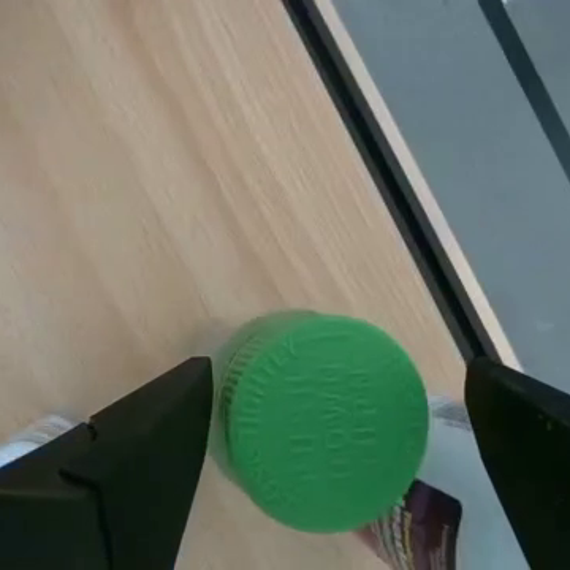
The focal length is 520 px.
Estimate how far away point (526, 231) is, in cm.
123.7
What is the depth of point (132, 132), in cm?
19.3
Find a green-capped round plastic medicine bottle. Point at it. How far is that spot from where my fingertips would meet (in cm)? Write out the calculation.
Where the fingertips would meet: at (348, 376), depth ~ 10.9 cm
Green-capped round plastic medicine bottle: at (326, 415), depth ~ 9.8 cm
Ahead = object depth - fingertip depth = 9.8 - 10.9 = -1.1 cm
Right of the fingertips ~ -0.5 cm
Down from the fingertips ~ 0.6 cm
Total distance = sqrt(ahead**2 + right**2 + down**2) = sqrt((-1.1)**2 + (-0.5)**2 + 0.6**2) = 1.3 cm
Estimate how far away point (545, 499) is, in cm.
7.9
